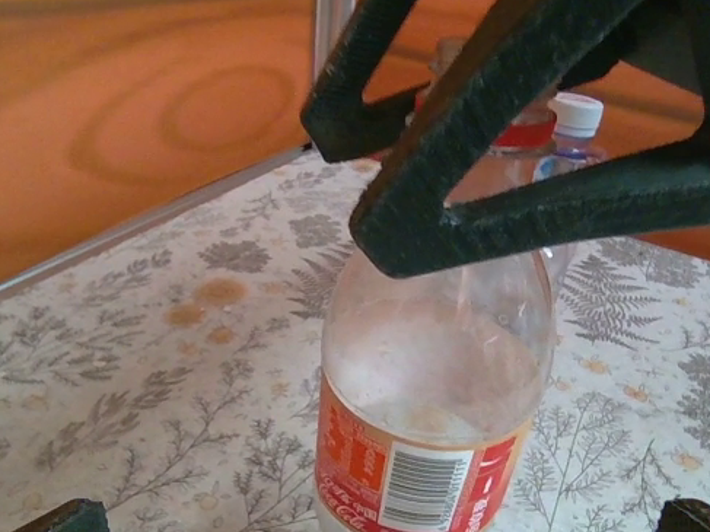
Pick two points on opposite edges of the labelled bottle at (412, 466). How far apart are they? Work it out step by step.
Actual span ≈ 5.4 cm
Endpoints: (316, 461), (510, 472)
Apparent span = √((510 − 316)² + (472 − 461)²) = 194 px
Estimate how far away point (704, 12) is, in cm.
7.9
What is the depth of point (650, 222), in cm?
9.2
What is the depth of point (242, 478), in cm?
31.7
